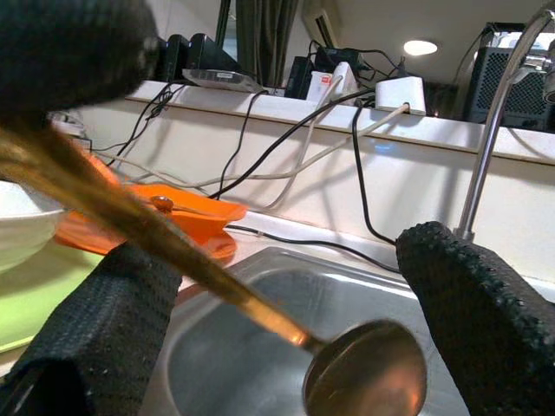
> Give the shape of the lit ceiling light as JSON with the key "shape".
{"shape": "round"}
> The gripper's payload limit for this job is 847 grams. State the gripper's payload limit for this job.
The payload limit is 847 grams.
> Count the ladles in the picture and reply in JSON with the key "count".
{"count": 1}
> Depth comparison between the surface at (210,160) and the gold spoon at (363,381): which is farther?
The surface at (210,160)
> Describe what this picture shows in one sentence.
A gripper with dark textured fingers holds a gold-coloured ladle over a metal sink, with orange and green items to the left and cables hanging from a white ledge behind.
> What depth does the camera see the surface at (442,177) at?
541 millimeters
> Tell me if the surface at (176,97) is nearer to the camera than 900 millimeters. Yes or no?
Yes
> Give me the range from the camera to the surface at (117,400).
60 millimeters
